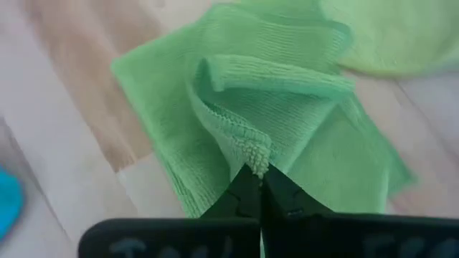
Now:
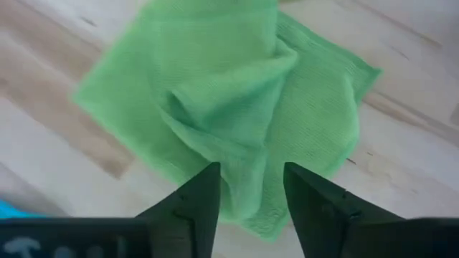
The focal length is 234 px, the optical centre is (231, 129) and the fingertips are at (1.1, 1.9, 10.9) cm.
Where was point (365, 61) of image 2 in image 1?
[403, 160]
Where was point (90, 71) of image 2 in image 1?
[139, 46]
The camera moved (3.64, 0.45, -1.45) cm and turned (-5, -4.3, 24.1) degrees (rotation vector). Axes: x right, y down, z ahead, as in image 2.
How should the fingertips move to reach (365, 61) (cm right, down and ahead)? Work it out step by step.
In image 1: (403, 160)
Lens distortion: small
Corrected for the turn = (403, 160) rotated by (5, 4.3, -24.1) degrees = (426, 60)
Parallax in x = 426 − 365 = 61 px
Pixels from centre = 426 − 231 = 195 px
Depth = (focal length × move right − pixels from centre × move ahead) ÷ parallax = (234 × 3.64 − 195 × (-1.45)) ÷ 61 = (851.76 − (-282.75)) ÷ 61 = 1134.51 ÷ 61 = 18.6 cm
Right of the camera = (x − centre x) × depth ÷ focal length = (365 − 231) × 18.6 ÷ 234 = 10.7 cm
Down from the camera = (y − centre y) × depth ÷ focal length = (61 − 129) × 18.6 ÷ 234 = -5.4 cm
From the fingertips = (right, down, depth) − fingertips = (10.7, -5.4, 18.6) − (1.1, 1.9, 10.9) = (9.6, -7.3, 7.7) cm
Between the fingers? no
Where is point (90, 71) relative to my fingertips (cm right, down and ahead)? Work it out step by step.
In image 1: (139, 46)
Lens distortion: small
Corrected for the turn = (139, 46) rotated by (5, 4.3, -24.1) degrees = (126, 68)
Parallax in x = 126 − 90 = 36 px
Pixels from centre = 126 − 231 = -105 px
Depth = (focal length × move right − pixels from centre × move ahead) ÷ parallax = (234 × 3.64 − (-105) × (-1.45)) ÷ 36 = (851.76 − 152.25) ÷ 36 = 699.51 ÷ 36 = 19.4 cm
Right of the camera ≈ -11.9 cm
Down from the camera ≈ -4.9 cm
From the fingertips = (right, down, depth) − fingertips = (-11.9, -4.9, 19.4) − (1.1, 1.9, 10.9) = (-13.0, -6.8, 8.5) cm
Between the fingers? no
